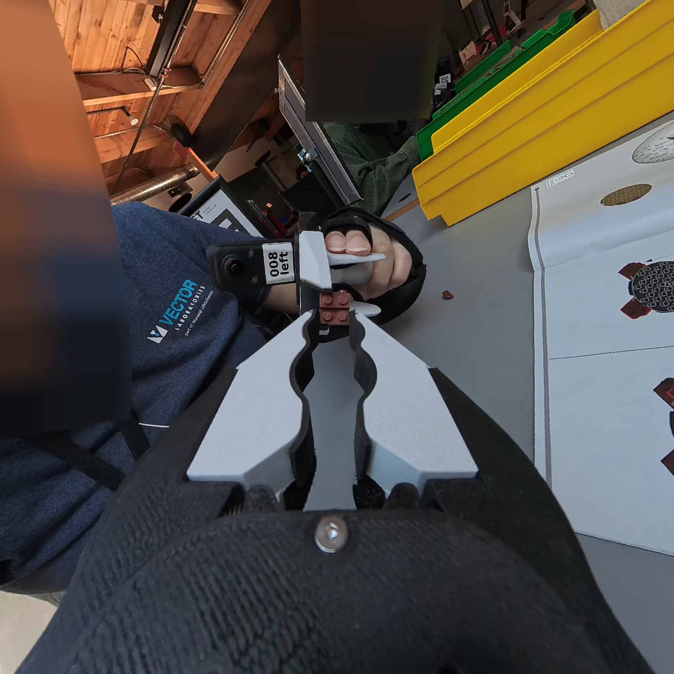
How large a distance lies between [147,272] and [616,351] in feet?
1.447

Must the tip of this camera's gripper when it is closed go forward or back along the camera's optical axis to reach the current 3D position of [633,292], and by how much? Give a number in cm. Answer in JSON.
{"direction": "forward", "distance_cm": 2.0}

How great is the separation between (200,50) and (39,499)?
642.4 cm

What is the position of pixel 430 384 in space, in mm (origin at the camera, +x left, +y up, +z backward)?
(-29, -15, -88)

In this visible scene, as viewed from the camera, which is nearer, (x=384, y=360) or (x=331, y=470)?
(x=384, y=360)

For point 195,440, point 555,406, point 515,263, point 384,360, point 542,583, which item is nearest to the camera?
point 542,583

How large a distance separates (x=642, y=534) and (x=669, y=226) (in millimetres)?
200

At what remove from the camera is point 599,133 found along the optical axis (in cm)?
30.8

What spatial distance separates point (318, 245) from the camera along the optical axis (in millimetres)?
172

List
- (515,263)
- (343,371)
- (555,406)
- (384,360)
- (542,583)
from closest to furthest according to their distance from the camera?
(542,583) → (384,360) → (555,406) → (515,263) → (343,371)

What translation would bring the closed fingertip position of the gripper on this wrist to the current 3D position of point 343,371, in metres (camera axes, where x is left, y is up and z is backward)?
(-0.009, -0.053, -0.170)

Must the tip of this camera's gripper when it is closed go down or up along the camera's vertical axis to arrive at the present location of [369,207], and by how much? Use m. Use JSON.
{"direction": "up", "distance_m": 0.395}

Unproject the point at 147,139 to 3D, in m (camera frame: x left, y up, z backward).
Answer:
(3.350, 3.486, -4.992)

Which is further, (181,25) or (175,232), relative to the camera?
(181,25)

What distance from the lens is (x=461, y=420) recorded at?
7.6 centimetres

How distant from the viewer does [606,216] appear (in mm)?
213

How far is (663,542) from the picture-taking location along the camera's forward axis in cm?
10.1

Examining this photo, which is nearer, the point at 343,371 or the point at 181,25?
the point at 343,371

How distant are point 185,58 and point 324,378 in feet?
20.541

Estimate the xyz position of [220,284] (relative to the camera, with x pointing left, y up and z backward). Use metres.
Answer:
(0.109, 0.050, -0.265)

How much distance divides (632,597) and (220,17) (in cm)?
630.5

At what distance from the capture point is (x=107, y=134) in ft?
13.978

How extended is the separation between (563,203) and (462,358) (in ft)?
0.663

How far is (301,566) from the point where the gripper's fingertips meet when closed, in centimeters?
11.8

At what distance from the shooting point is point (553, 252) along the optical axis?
0.231 meters

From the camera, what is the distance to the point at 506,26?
128.39 inches

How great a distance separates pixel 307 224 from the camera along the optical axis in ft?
0.642
